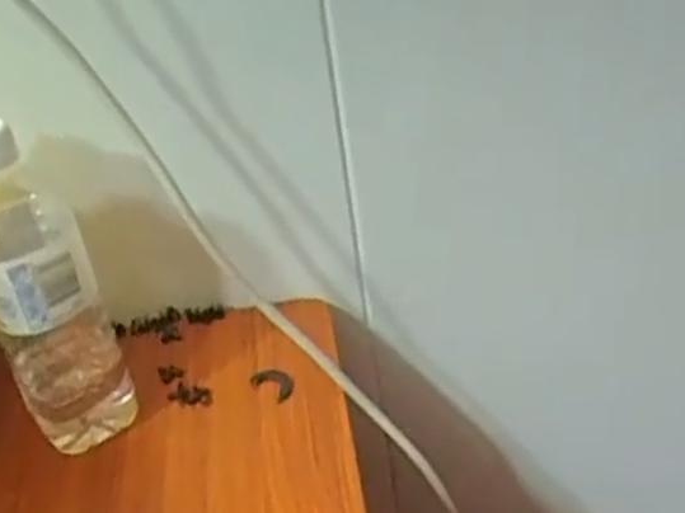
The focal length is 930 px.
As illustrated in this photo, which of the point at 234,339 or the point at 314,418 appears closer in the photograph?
the point at 314,418

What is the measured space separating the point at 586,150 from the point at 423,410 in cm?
40.3

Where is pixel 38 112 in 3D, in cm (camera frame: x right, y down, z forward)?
(-18.1, -8.6, 54.9)

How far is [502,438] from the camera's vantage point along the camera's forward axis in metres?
0.806

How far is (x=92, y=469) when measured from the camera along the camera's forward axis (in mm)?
583

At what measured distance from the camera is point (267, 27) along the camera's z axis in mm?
719

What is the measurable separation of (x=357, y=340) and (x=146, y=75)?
0.267 m

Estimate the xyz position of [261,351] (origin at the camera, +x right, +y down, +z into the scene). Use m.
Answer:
(-0.056, 0.065, 0.637)

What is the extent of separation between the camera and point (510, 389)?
75.6 cm

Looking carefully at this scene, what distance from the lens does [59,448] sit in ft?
1.944

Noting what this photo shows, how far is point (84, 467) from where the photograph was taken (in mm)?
586

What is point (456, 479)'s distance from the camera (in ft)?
2.777

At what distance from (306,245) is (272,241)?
0.084 feet

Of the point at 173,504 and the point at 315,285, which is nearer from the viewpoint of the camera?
the point at 173,504

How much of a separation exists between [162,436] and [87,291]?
0.375 ft

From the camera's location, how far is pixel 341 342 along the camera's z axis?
72.5cm

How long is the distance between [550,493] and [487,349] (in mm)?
218

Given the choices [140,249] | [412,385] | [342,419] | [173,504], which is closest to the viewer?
[173,504]

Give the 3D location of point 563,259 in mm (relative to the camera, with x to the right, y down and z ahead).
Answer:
(140, 2, 596)

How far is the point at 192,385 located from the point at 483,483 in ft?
1.133

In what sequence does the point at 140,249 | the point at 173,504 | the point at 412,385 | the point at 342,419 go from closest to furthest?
the point at 173,504 < the point at 342,419 < the point at 140,249 < the point at 412,385

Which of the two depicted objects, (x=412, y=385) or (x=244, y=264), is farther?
(x=412, y=385)

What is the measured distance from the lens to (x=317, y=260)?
0.694 metres
